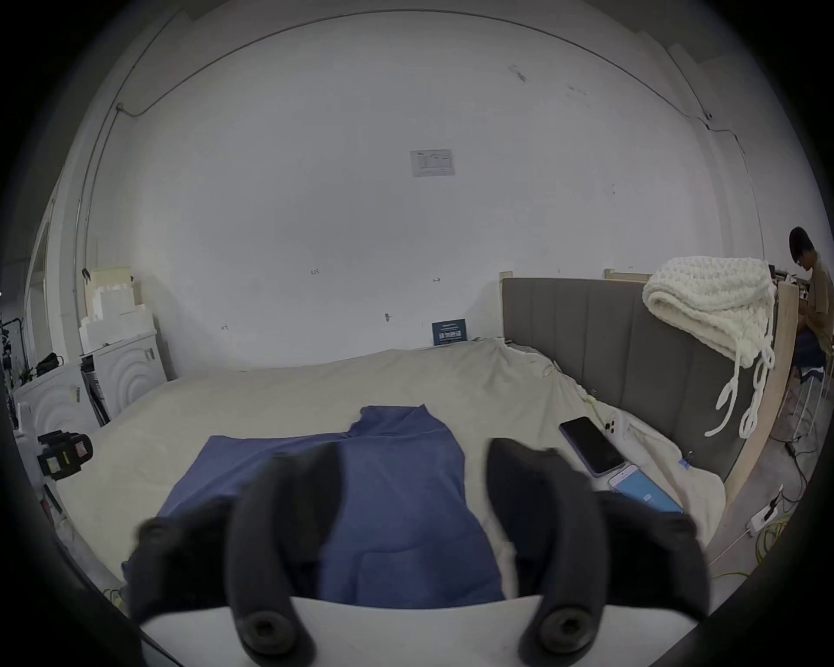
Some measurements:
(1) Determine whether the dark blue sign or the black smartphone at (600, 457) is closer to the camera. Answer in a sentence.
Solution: It's the black smartphone.
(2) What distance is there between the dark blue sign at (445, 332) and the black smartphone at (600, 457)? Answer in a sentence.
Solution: I'd say 99.1 cm.
